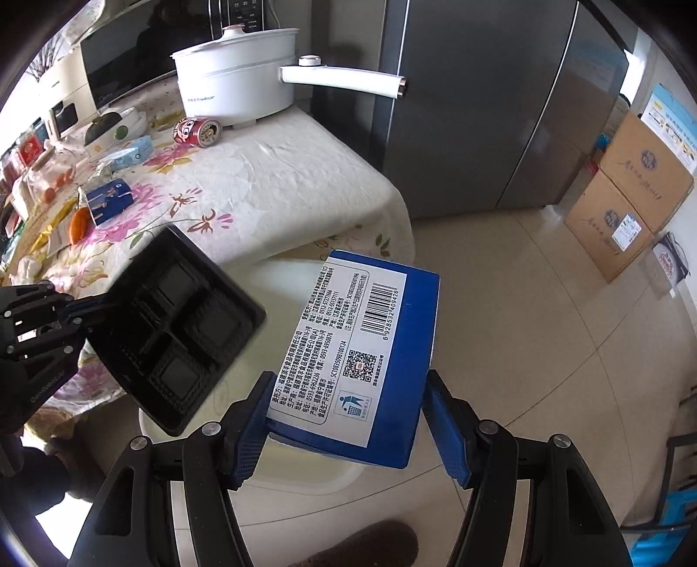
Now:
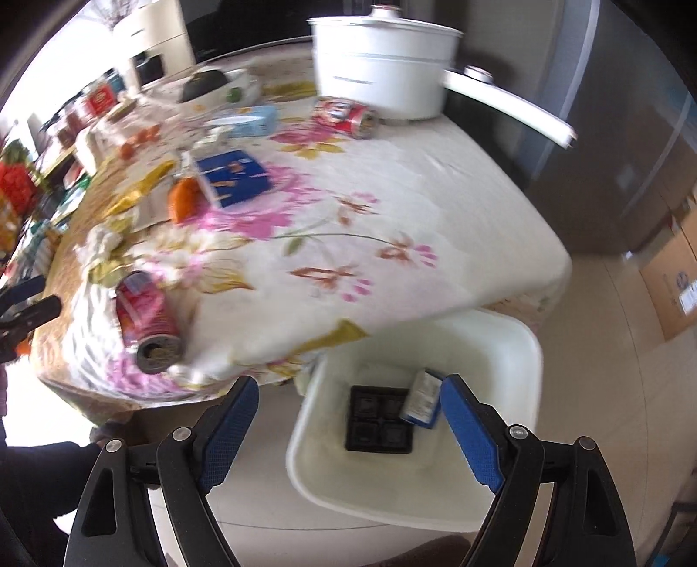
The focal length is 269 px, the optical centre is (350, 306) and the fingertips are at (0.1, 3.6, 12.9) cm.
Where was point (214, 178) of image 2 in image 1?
[94, 203]
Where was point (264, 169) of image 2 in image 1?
[131, 189]
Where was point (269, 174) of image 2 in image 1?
[133, 192]
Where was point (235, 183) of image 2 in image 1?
[106, 204]
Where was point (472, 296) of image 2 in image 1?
[260, 242]
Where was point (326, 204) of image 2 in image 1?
[164, 204]
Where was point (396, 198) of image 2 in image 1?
[217, 185]
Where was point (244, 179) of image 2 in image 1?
[114, 199]
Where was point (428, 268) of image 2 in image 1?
[224, 229]
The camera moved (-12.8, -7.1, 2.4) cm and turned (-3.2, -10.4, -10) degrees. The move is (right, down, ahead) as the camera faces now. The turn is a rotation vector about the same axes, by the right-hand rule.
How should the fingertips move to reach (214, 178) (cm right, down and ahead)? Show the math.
Match in image 1: (94, 203)
Lens distortion: too large to triangulate
Estimated depth ≈ 24.3 cm
Right of the camera ≈ -14.9 cm
Down from the camera ≈ -14.1 cm
Offset = (right, down, depth) - fingertips = (-14.9, -14.1, 24.3) - (0.1, 3.6, 12.9) = (-15.0, -17.7, 11.4) cm
Would closing now pinch that exact spot? no
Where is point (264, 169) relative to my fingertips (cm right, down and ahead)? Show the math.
Match in image 1: (131, 189)
Lens distortion: too large to triangulate
Estimated depth ≈ 26.8 cm
Right of the camera ≈ -9.8 cm
Down from the camera ≈ -15.8 cm
Offset = (right, down, depth) - fingertips = (-9.8, -15.8, 26.8) - (0.1, 3.6, 12.9) = (-9.9, -19.4, 13.9) cm
Would closing now pinch that exact spot? no
